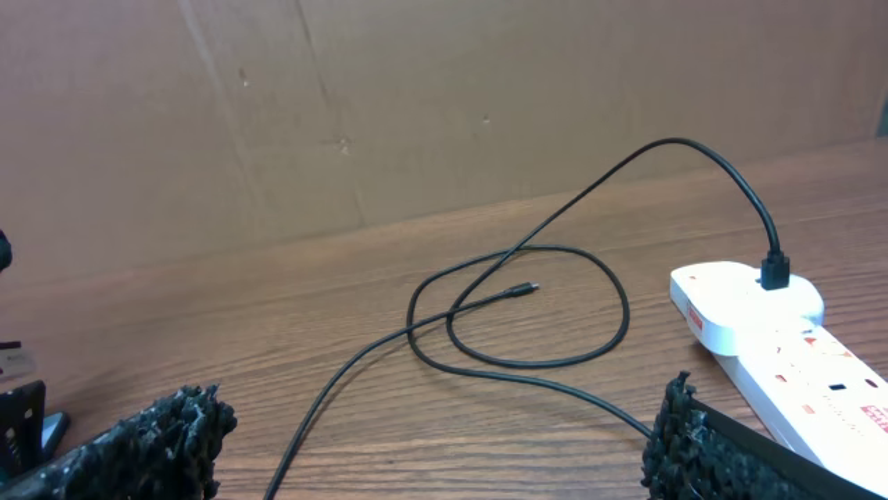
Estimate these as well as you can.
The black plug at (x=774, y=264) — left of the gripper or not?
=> No.
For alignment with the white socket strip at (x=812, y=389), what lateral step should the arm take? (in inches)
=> Right: 8.0 inches.
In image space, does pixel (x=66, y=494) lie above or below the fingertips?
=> Below.
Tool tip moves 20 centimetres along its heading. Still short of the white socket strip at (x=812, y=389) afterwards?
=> No.
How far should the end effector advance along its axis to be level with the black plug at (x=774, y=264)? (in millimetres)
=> 169 millimetres.
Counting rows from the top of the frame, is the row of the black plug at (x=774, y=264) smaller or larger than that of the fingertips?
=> Smaller.
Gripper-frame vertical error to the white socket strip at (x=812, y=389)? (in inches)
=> Down: 4.0 inches.
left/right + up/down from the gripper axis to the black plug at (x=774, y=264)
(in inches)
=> Right: 7.9 inches, down: 1.9 inches.
